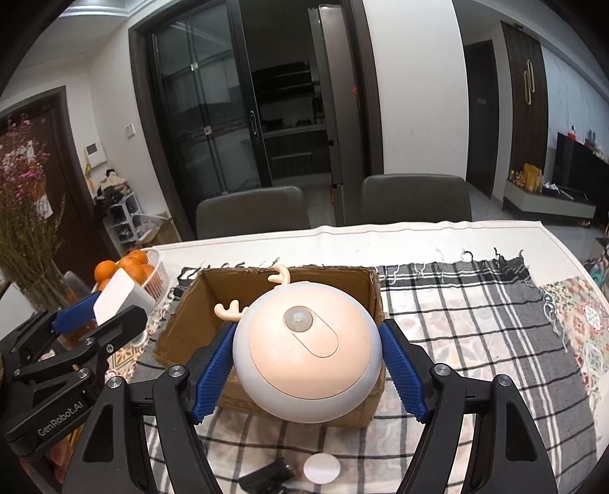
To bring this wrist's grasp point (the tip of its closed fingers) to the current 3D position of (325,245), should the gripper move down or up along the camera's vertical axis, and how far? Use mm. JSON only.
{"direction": "up", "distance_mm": 77}

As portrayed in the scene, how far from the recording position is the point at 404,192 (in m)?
0.636

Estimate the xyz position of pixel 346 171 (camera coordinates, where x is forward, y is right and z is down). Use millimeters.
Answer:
(1550, 271, -637)

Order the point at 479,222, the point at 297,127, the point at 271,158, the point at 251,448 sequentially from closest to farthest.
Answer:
1. the point at 251,448
2. the point at 479,222
3. the point at 297,127
4. the point at 271,158

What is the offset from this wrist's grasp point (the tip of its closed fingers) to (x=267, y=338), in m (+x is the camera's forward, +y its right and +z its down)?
(-0.040, -0.017, -0.006)

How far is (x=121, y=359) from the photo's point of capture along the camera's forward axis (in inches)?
14.01

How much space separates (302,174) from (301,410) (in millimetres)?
3405

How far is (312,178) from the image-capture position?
3.242 m

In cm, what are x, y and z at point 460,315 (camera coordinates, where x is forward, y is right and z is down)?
(34.5, 27.0, 9.6)

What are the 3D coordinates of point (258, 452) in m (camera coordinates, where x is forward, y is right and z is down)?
(0.226, -0.064, 0.249)

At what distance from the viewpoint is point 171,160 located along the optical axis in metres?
1.432

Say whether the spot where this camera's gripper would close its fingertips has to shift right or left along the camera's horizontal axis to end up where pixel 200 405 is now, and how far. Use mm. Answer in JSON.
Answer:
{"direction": "left", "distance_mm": 37}

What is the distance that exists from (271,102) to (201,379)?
371.0 cm

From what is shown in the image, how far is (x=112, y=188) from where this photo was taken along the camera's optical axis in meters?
1.267

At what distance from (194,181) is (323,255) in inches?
57.48

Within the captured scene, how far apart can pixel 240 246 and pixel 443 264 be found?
1.711 ft

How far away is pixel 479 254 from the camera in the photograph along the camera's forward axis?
460 millimetres

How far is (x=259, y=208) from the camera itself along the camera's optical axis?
0.671 m

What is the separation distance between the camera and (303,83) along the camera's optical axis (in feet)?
8.468

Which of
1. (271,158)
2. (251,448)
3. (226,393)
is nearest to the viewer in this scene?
(226,393)

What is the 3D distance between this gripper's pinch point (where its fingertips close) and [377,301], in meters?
0.118

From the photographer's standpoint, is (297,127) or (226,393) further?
(297,127)

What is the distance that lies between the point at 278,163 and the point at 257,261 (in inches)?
116.99

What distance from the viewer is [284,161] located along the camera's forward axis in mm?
3134

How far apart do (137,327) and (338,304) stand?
0.402ft

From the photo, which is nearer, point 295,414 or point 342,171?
point 295,414

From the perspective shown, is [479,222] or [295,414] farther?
[479,222]
